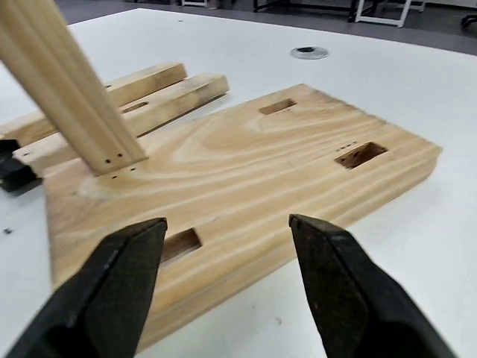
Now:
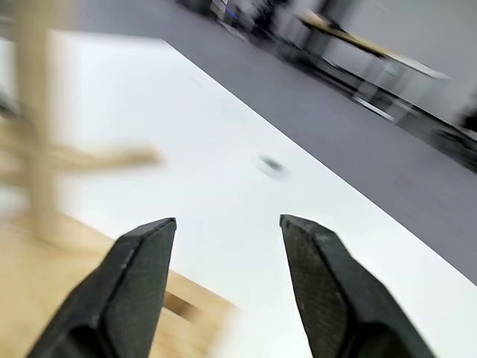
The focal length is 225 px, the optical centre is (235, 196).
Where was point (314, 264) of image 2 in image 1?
on the gripper
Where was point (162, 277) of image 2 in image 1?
on the gripper
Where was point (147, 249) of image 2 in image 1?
on the gripper
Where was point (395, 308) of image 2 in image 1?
on the gripper
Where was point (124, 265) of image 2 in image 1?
on the gripper
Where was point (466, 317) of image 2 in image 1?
out of view
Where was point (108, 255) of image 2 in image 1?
on the gripper
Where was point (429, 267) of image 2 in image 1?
out of view
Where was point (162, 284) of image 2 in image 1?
on the gripper
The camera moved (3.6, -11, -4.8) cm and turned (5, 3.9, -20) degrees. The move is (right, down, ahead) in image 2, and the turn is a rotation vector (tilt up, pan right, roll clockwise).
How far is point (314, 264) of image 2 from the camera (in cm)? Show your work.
In image 1: it moves with the camera, so can't triangulate
Depth by eye ≈ 6.8 cm
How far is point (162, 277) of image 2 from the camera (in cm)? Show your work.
In image 1: it moves with the camera, so can't triangulate
Depth by eye ≈ 8.8 cm
